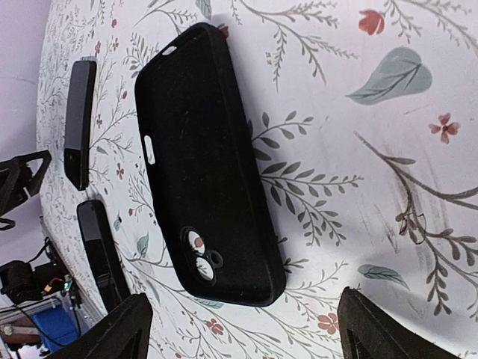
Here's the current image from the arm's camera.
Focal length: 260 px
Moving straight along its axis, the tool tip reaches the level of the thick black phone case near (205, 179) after 57 mm.
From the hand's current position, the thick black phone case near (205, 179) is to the left.
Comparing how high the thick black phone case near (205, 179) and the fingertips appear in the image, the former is higher.
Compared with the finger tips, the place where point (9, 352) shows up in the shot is lower.
